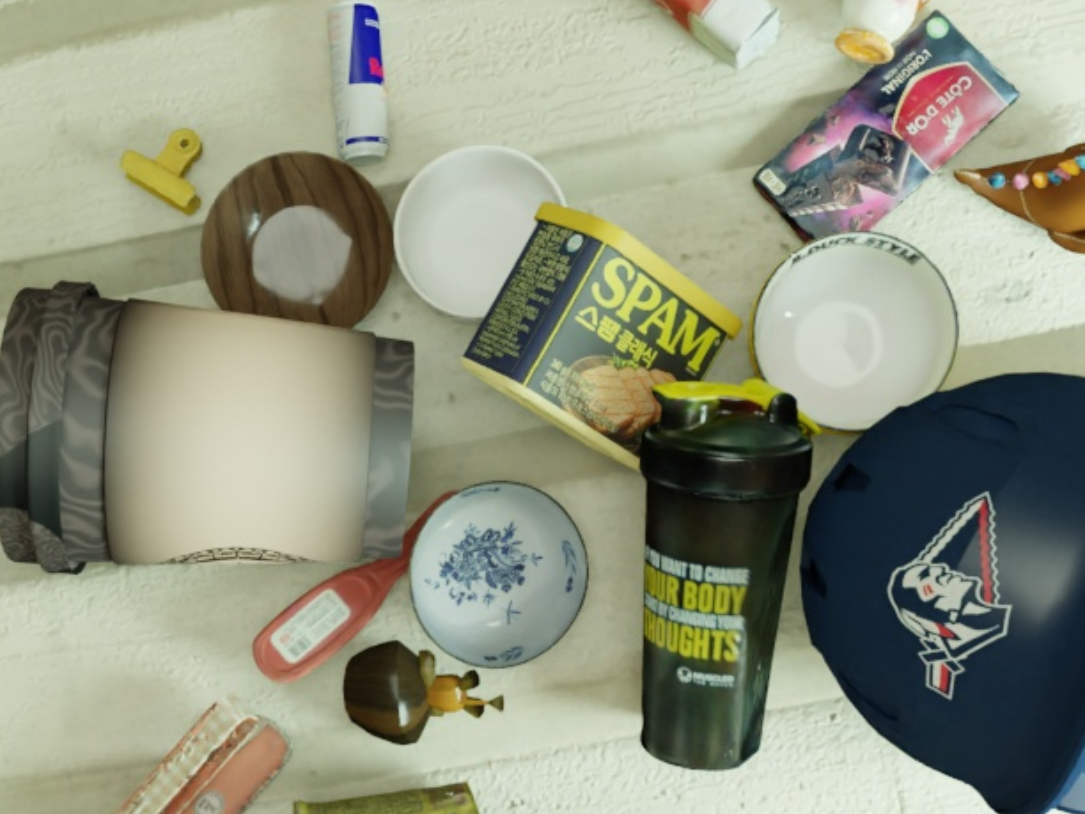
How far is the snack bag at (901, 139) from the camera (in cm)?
98.5
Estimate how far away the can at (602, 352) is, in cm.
94.5
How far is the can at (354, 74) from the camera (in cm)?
100.6
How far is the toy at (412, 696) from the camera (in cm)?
99.0
